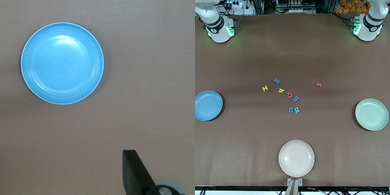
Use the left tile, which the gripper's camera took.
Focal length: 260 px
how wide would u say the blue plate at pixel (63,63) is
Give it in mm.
Roughly 197 mm.
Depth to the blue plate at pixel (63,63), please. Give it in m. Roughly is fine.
It's roughly 0.62 m from the lens.
